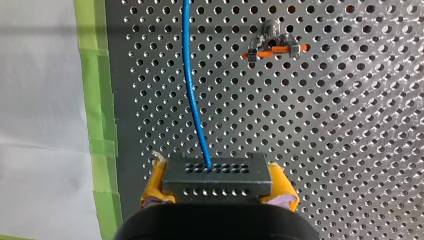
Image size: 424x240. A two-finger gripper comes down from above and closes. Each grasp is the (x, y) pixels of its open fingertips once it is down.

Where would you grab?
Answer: [[271, 23], [272, 68]]

